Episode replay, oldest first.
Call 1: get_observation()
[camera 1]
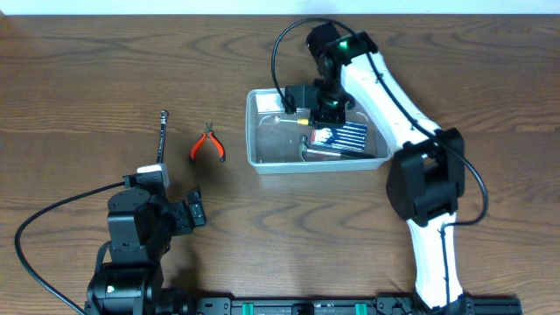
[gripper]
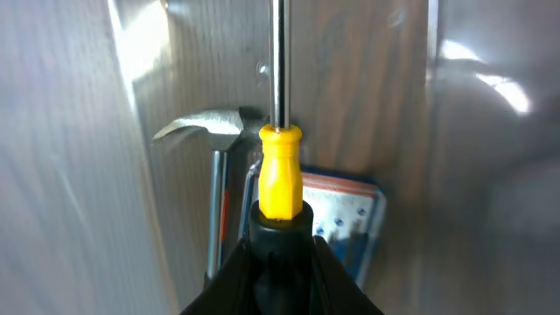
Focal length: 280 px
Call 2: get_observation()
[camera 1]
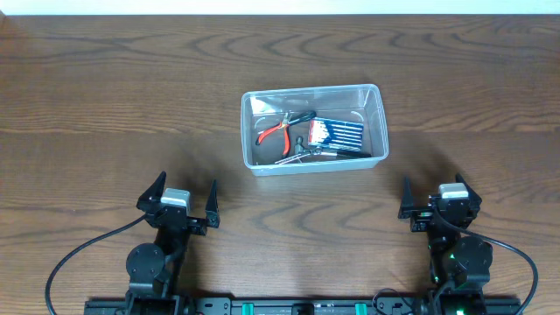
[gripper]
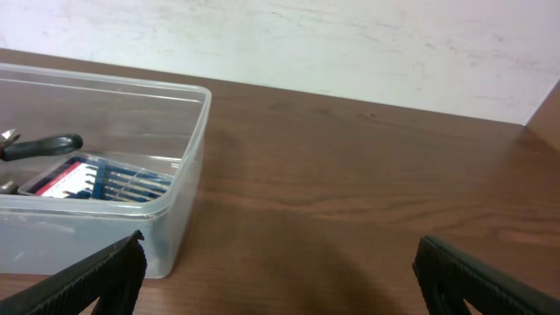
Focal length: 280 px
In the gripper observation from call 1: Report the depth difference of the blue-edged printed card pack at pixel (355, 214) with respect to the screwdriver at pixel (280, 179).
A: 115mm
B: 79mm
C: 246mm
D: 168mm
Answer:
B
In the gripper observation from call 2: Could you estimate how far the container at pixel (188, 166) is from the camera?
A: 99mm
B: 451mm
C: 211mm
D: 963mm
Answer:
C
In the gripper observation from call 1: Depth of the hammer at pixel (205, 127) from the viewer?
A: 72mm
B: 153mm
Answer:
B
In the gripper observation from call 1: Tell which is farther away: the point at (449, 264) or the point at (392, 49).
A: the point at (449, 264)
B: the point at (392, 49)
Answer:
A
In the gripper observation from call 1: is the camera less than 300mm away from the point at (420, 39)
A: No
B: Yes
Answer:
B
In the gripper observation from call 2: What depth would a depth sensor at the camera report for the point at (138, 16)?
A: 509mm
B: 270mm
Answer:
A
